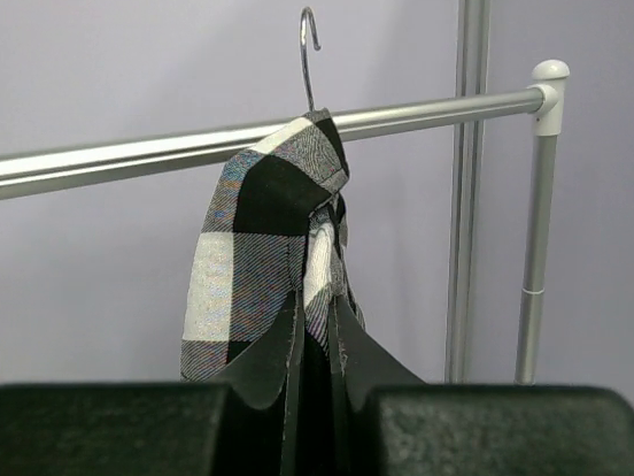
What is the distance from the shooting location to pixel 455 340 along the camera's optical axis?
2.602 feet

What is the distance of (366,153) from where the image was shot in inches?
24.24

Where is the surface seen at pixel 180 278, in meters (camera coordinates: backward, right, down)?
(-0.520, -0.157, 0.047)

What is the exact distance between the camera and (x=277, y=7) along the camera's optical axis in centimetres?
50.0

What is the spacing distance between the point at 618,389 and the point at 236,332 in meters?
0.61

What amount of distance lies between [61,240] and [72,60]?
0.17 meters

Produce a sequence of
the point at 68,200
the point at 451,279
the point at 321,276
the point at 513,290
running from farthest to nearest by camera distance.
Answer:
the point at 451,279
the point at 513,290
the point at 68,200
the point at 321,276

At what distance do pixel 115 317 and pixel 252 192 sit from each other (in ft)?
1.33

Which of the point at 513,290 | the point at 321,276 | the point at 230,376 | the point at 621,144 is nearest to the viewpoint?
the point at 230,376

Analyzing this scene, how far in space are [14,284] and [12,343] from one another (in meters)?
0.06

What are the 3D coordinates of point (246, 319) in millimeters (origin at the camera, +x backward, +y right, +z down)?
(-151, -24, 27)

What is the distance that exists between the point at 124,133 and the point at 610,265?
0.58 meters

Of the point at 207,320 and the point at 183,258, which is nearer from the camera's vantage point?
the point at 207,320

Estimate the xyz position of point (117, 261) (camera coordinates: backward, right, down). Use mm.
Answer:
(-481, -213, 25)

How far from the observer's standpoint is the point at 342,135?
291 millimetres

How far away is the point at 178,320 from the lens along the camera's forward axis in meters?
0.53

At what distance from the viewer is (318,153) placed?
0.16m

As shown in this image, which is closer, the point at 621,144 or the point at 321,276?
the point at 321,276

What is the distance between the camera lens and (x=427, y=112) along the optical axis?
323 millimetres

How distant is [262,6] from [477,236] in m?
0.47

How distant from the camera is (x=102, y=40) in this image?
428 millimetres

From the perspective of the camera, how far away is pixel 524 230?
644 mm
